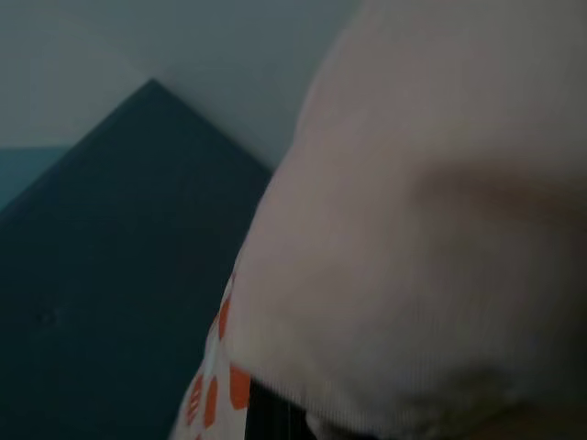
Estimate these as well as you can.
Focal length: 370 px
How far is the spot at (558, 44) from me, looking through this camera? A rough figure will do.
About 7 cm.
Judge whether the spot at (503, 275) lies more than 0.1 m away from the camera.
No
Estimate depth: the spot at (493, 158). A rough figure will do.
Maybe 7 cm.
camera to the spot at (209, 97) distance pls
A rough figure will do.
Close to 91 cm.
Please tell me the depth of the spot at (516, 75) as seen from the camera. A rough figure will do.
About 7 cm from the camera.
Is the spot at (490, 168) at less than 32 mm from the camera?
No
